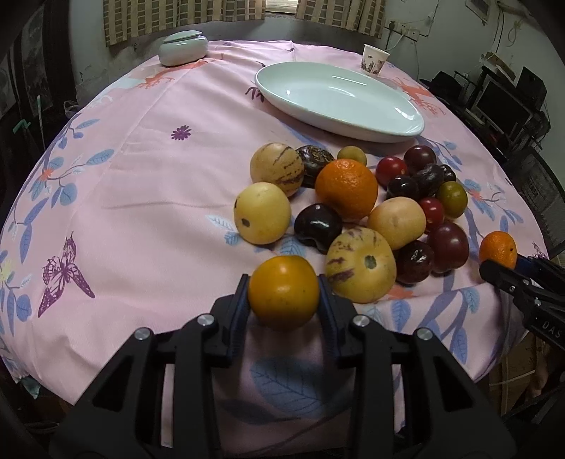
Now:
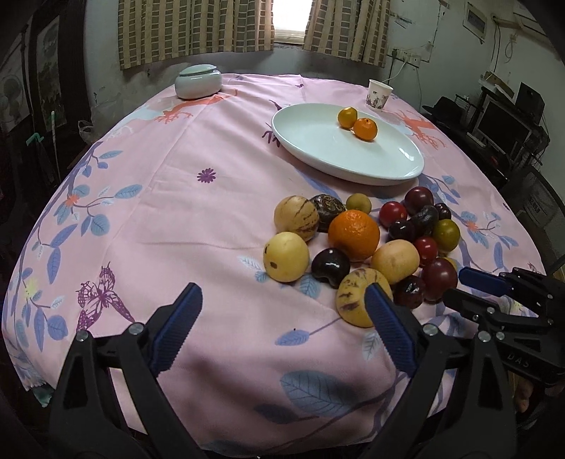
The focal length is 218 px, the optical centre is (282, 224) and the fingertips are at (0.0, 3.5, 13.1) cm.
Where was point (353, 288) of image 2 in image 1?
[346, 252]
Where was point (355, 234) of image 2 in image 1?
[348, 186]
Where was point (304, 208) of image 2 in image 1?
[285, 155]
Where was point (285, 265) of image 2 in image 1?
[259, 222]
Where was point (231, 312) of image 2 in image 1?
[195, 284]
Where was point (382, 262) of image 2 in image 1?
[382, 221]
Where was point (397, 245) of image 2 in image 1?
[399, 202]
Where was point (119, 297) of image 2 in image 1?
[79, 270]
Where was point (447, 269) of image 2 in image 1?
[458, 236]
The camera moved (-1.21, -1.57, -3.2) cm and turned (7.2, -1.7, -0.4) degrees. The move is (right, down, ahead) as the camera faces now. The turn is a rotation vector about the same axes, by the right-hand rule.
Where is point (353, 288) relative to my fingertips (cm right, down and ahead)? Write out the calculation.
Same point in image 1: (346, 252)
Lens distortion: small
With the camera's turn undone = (346, 252) rotated by (-7.2, 1.7, 0.4) degrees = (354, 281)
Shift in y = 281 − 288 = -7 px, too small to triangulate
Depth ≈ 14.4 cm
Right of the camera ≈ 5.0 cm
Down from the camera ≈ 4.6 cm
From the fingertips = (right, down, depth) − fingertips = (5.0, 4.6, 14.4) − (0.0, 3.5, 13.1) = (5.0, 1.1, 1.3) cm
Between the fingers? no
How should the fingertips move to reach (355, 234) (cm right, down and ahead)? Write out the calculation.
Same point in image 1: (348, 186)
Lens distortion: too large to triangulate
Depth ≈ 17.1 cm
Right of the camera ≈ 6.0 cm
Down from the camera ≈ 0.9 cm
From the fingertips = (right, down, depth) − fingertips = (6.0, 0.9, 17.1) − (0.0, 3.5, 13.1) = (6.0, -2.6, 4.0) cm
Between the fingers? no
